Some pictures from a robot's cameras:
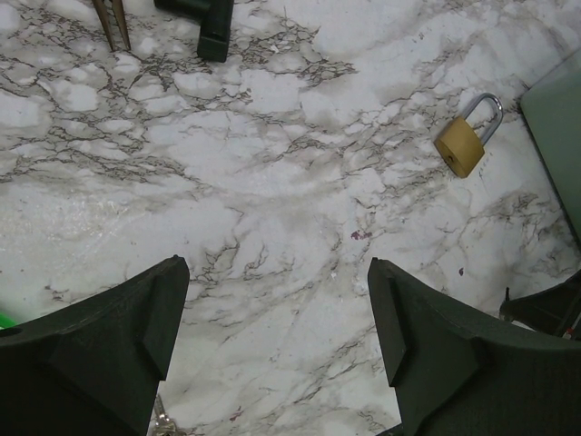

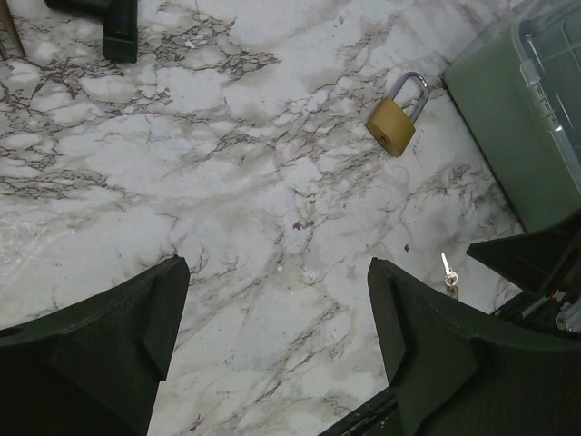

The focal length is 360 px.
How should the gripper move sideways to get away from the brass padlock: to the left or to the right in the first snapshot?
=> left
